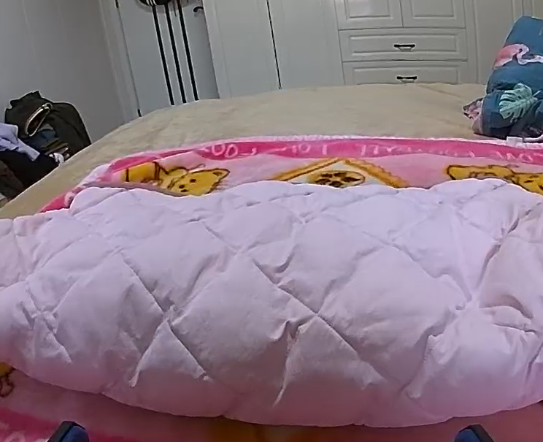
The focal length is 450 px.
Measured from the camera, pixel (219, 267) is 11.8 inches away.
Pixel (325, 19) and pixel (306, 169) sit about 85.3 inches from each other.
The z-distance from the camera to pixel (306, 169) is 31.2 inches.
